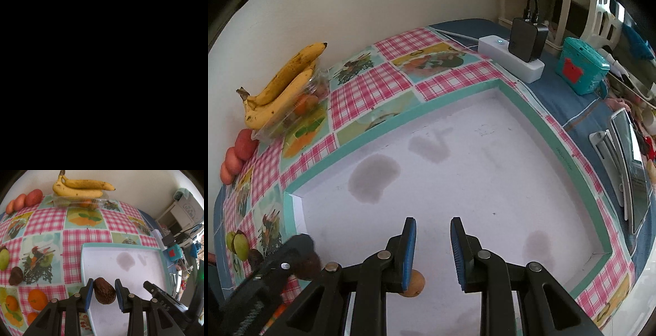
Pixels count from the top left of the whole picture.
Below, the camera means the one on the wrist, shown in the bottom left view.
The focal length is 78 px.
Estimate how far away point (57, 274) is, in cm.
13.3
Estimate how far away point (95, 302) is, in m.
0.138
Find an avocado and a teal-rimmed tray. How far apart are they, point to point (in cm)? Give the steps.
Avocado: at (104, 293), depth ≈ 9.7 cm
Teal-rimmed tray: at (127, 245), depth ≈ 18.5 cm
Difference across the image ≈ 9.9 cm
Depth difference = 18.5 − 9.7 = 8.8 cm
Distance = √(difference across the image² + depth difference²) = √(9.9² + 8.8²) = 13.2 cm
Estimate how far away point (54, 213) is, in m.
0.173
